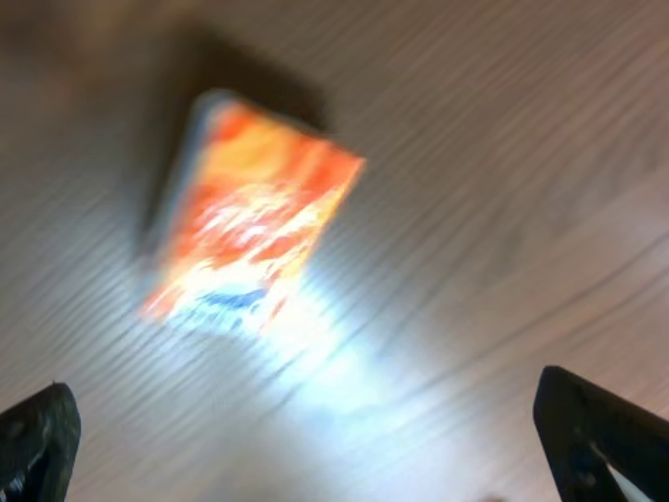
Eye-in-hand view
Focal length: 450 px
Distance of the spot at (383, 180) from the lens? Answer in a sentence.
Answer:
From the lens, the spot at (383, 180) is about 0.182 metres away.
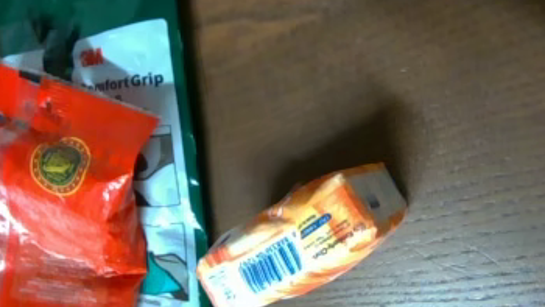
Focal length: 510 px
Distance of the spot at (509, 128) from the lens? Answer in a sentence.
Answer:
From the lens, the spot at (509, 128) is about 0.187 metres away.
